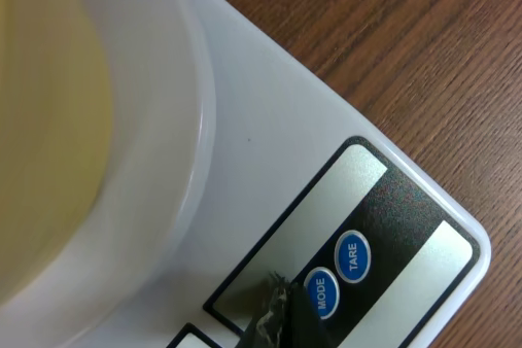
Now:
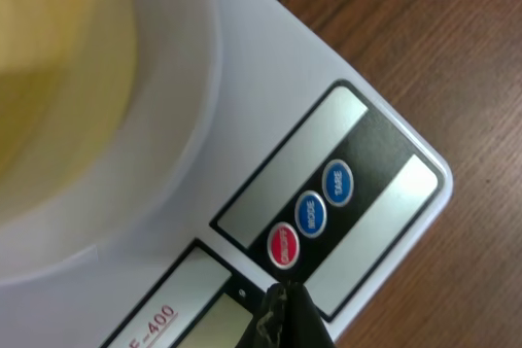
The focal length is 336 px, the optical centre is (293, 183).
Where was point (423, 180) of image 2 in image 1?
[455, 250]
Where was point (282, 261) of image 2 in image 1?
out of view
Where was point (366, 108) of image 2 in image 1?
[385, 168]
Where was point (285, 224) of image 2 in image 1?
hidden
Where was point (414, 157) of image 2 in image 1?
[443, 223]
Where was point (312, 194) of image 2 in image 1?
[322, 270]
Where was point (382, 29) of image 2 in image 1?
[403, 68]
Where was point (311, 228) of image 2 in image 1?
[322, 309]
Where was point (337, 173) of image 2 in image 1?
[351, 246]
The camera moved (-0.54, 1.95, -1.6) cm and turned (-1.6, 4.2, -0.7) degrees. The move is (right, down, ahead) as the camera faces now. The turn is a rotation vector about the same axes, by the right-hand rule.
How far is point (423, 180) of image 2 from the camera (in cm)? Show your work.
Match in image 1: (455, 250)
Lens distortion: small
Without the rotation = (455, 250) rotated by (1.6, -4.2, 0.7) degrees = (424, 240)
Parallax in y = 240 - 180 = 60 px
Pixels from centre = 240 - 183 = 57 px
Depth = (focal length * move down - pixels from centre * move ahead) / parallax = (336 * 1.95 - 57 * (-1.6)) / 60 = (655.2 - (-91.2)) / 60 = 746.4 / 60 = 12.4 cm
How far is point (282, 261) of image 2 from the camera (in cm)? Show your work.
Match in image 1: out of view, so can't triangulate
Depth by eye: about 11.6 cm
